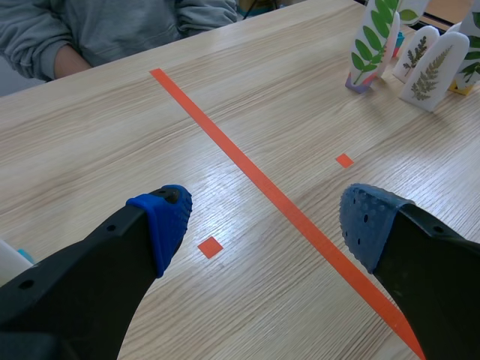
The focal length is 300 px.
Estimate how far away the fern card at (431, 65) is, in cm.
43.3
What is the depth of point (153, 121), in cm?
43.1
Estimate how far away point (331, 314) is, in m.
0.285
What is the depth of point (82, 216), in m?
0.335
